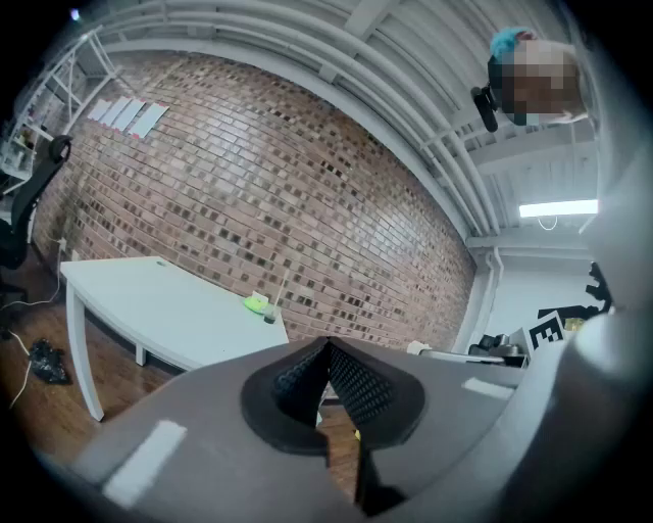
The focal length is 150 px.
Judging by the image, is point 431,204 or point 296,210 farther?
point 431,204

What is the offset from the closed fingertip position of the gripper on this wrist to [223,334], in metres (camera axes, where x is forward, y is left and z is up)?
(0.301, 0.330, -0.183)

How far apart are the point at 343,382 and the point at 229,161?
1.105 metres

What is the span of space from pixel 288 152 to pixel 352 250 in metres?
0.800

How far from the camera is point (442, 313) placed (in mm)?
1691

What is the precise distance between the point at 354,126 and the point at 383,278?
1324 millimetres

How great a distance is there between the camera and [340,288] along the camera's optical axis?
1.061 meters

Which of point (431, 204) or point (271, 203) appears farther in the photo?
point (431, 204)

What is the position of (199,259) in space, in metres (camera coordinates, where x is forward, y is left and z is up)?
(0.717, 0.699, 0.003)

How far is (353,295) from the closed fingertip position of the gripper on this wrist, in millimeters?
1038

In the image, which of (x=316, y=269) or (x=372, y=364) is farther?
(x=316, y=269)

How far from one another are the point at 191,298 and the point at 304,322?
679mm

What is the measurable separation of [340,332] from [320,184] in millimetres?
1066

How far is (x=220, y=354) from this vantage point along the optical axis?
0.325 m

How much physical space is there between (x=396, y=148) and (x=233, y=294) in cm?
183.0

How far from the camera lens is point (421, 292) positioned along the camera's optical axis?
4.759 feet

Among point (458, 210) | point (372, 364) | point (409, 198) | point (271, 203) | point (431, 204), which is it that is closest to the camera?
point (372, 364)

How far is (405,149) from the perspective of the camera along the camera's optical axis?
4.237ft

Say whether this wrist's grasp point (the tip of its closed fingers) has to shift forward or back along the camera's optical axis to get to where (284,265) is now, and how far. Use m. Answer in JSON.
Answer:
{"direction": "forward", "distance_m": 0.798}

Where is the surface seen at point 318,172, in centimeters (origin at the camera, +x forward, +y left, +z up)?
(96.0, 4.3, 60.1)

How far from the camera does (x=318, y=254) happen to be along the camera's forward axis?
3.244 ft

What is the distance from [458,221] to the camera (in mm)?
1764

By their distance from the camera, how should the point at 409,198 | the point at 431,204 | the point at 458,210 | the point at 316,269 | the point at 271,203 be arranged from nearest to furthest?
the point at 271,203 → the point at 316,269 → the point at 409,198 → the point at 431,204 → the point at 458,210

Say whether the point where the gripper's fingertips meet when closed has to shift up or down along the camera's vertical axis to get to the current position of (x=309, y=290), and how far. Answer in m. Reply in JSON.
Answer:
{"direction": "down", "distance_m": 0.141}

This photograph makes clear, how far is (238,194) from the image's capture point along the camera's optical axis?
0.779 m

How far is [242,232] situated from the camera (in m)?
0.804

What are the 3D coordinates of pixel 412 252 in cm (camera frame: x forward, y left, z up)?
(135.2, -83.5, 7.4)
